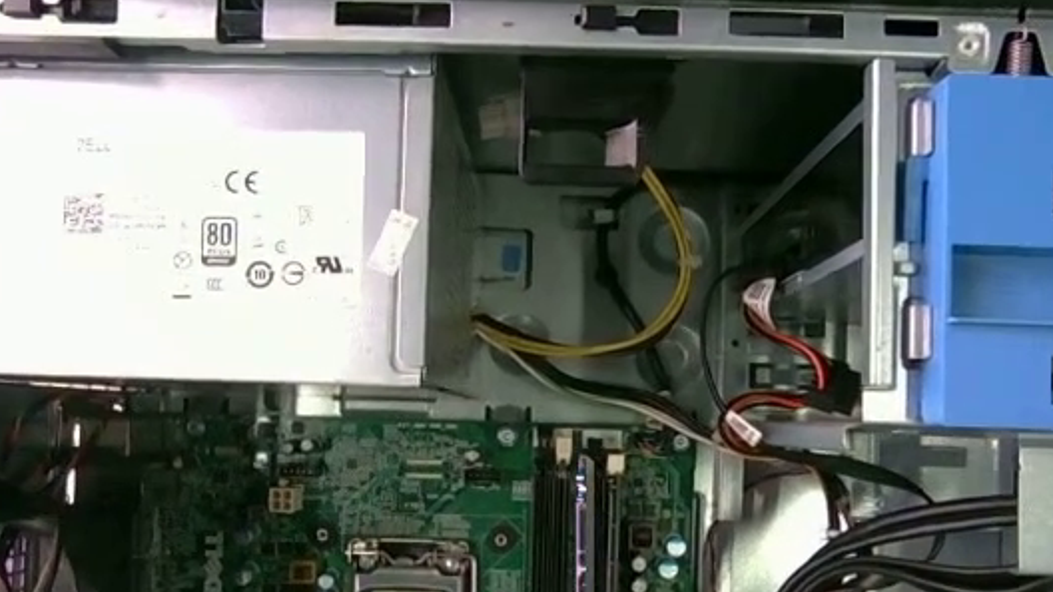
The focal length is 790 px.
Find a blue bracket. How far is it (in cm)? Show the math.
Location: (1022, 228)
Endpoints: (1021, 78), (1025, 428)
Apparent size = √((1025 − 1021)² + (428 − 78)²) = 350 px
True size ≈ 8.0 cm
Depth = focal length × true size ÷ apparent size = 790 × 8.0 ÷ 350 = 18.1 cm
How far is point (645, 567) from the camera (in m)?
0.324
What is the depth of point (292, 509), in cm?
32.3
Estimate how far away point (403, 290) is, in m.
0.192
